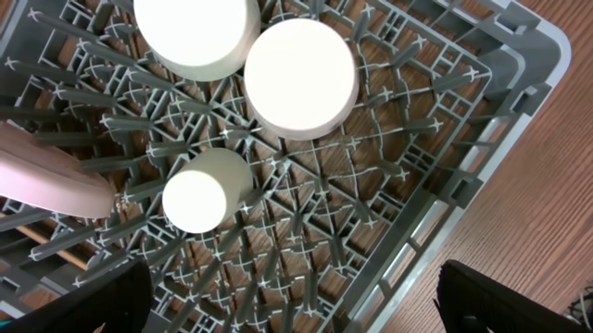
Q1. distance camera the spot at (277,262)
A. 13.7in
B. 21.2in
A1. A.

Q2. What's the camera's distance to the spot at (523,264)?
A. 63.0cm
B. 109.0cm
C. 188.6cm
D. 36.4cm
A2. D.

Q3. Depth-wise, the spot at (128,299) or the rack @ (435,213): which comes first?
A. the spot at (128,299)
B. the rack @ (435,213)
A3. A.

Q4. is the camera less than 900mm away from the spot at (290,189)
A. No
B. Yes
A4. B.

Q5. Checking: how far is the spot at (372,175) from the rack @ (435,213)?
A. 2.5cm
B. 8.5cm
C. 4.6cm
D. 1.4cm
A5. B.

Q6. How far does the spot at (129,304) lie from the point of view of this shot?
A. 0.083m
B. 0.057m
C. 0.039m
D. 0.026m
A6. A.

